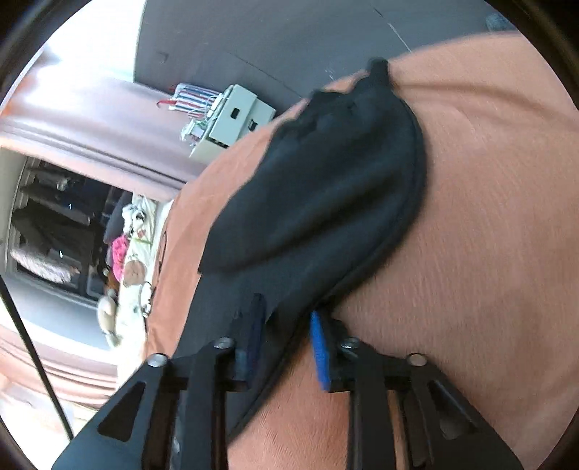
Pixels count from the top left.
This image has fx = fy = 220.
(1) How much distance separates the camera from the spot at pixel 332,265, in m?
Solution: 0.11 metres
(2) I'm trying to tell which is farther from the camera, the spot at pixel 278,61 or the spot at pixel 167,381.
Solution: the spot at pixel 278,61
(3) If you measured straight from the spot at pixel 280,58 to the spot at pixel 266,73 with a ruler, what would you get, in m?
Solution: 0.16 metres
(4) Is it the spot at pixel 179,363 or the spot at pixel 152,179 that's farther from the camera?
Solution: the spot at pixel 152,179
(5) What's the length of the vector from the spot at pixel 332,265 to the spot at pixel 167,381, in m?
Solution: 0.09 metres
